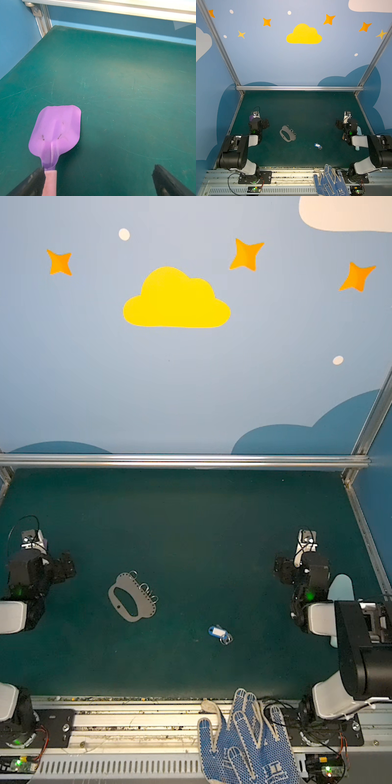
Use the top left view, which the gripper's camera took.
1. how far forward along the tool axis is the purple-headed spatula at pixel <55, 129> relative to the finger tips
2.8in or so.
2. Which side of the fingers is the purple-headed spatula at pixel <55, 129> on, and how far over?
Roughly 2.4in to the left.
